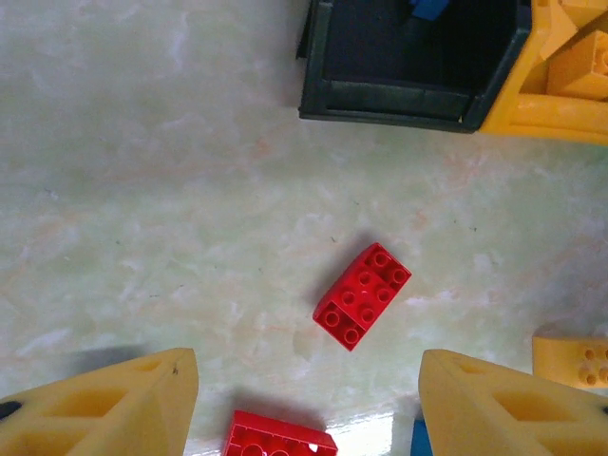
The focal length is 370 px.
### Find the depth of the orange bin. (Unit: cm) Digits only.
23.8

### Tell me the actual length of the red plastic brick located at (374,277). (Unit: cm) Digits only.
6.3

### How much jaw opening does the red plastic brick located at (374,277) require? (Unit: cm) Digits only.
3.4

